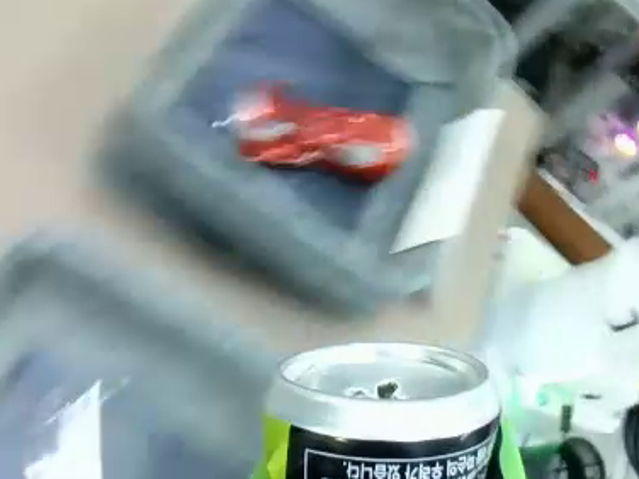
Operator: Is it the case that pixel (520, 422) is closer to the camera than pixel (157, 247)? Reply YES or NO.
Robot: NO
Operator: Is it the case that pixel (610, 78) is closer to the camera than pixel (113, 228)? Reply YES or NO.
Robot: NO
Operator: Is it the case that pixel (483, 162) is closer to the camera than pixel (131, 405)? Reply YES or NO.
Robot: NO
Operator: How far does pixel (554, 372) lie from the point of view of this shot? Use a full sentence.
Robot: Relative to the camera, pixel (554, 372) sits at a depth of 0.60 m.
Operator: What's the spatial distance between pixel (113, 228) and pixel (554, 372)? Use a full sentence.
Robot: A string stretched from pixel (113, 228) to pixel (554, 372) would measure 0.46 m.
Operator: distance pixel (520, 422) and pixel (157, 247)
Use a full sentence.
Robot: Taking depth into account, pixel (520, 422) and pixel (157, 247) are 0.41 m apart.
